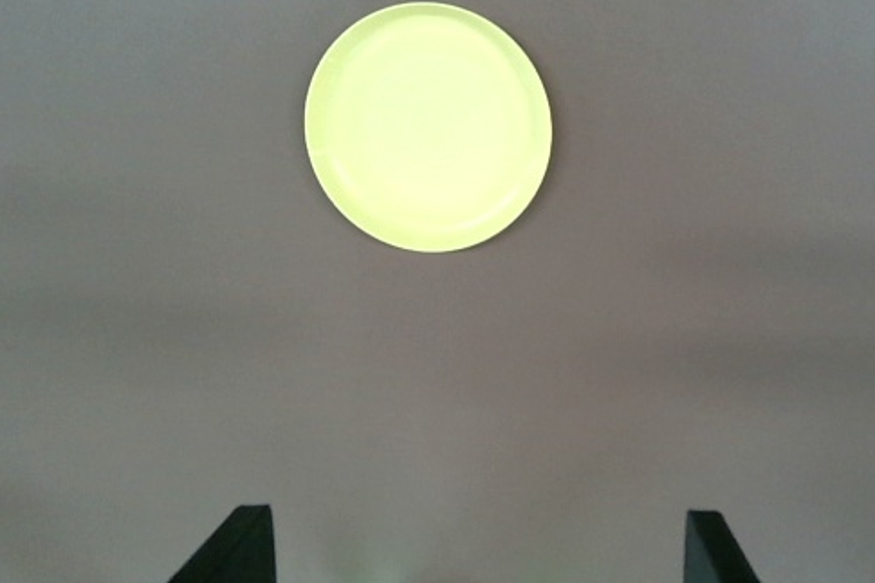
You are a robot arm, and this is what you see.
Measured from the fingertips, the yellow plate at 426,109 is 416 mm away.
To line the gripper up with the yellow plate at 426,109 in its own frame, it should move 66 mm left and 141 mm up.
